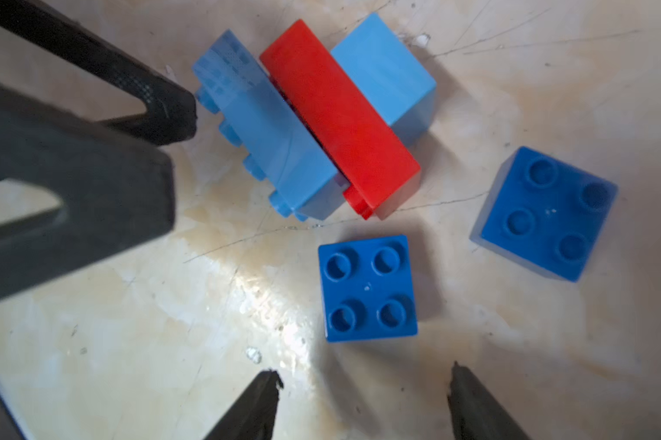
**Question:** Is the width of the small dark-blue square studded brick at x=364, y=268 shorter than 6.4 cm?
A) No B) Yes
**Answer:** B)

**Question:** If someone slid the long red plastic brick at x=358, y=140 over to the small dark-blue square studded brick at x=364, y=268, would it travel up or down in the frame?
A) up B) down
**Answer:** B)

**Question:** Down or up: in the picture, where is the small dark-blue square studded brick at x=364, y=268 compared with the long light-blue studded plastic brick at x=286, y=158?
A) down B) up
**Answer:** A)

